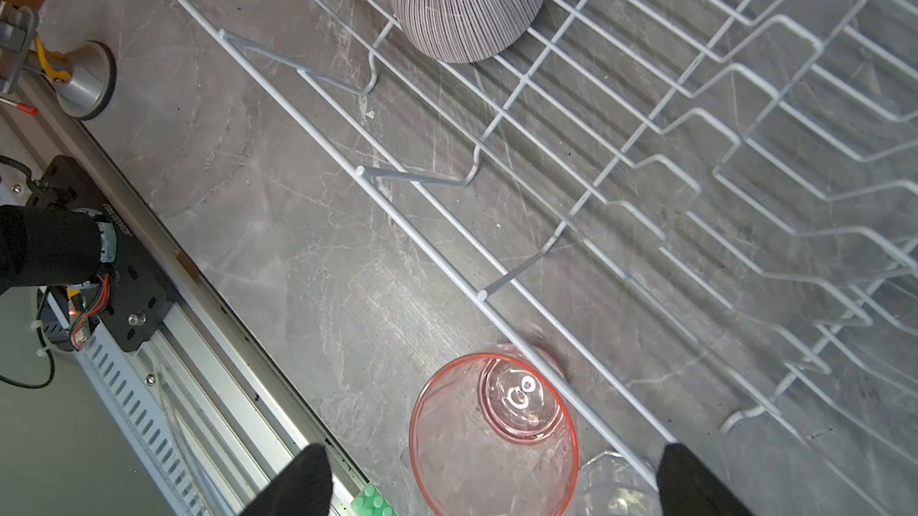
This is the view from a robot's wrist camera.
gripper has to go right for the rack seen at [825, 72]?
yes
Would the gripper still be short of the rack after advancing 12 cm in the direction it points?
yes
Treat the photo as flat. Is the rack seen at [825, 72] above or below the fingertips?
above
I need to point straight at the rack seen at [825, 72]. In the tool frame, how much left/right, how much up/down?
right: 20.1 cm, up: 6.1 cm
